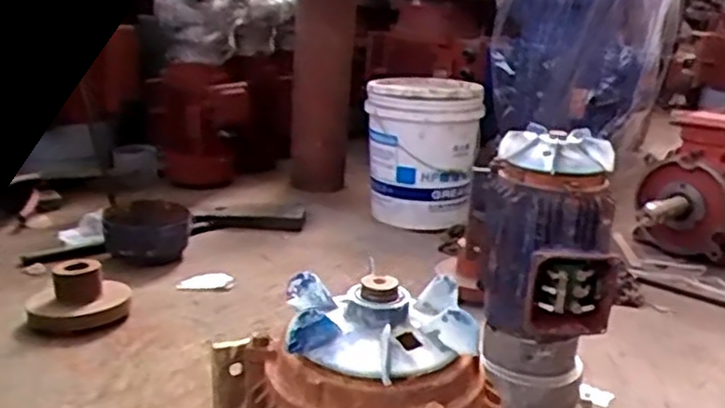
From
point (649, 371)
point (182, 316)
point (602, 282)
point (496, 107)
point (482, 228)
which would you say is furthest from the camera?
point (496, 107)

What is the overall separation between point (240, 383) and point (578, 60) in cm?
188.7

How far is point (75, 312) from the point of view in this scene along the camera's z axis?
1315 mm

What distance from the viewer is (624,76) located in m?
2.175

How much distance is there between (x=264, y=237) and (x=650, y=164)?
1.010 metres

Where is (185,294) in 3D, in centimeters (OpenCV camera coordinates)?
(-36.5, 18.8, 151.4)

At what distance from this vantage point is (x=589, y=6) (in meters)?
2.091

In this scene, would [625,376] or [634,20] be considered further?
[634,20]

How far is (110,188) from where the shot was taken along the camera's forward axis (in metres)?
2.691

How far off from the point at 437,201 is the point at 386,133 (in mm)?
240

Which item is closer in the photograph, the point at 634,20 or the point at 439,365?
the point at 439,365

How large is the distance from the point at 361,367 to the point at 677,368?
3.233 feet

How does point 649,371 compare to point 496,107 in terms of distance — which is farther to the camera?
point 496,107

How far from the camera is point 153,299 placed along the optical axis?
1481 mm

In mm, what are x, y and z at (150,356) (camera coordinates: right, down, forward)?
(-351, 252, 1214)

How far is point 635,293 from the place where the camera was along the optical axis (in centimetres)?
154.0

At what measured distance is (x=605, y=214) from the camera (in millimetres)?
972

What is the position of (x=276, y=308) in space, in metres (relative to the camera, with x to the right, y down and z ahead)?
(-0.170, 0.207, 1.446)

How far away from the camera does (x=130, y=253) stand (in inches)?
65.87

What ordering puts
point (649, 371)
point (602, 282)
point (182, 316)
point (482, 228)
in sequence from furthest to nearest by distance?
point (182, 316), point (649, 371), point (482, 228), point (602, 282)

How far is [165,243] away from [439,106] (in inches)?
31.00

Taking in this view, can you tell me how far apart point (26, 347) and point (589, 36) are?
5.625ft

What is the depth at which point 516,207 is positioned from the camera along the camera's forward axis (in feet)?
3.185
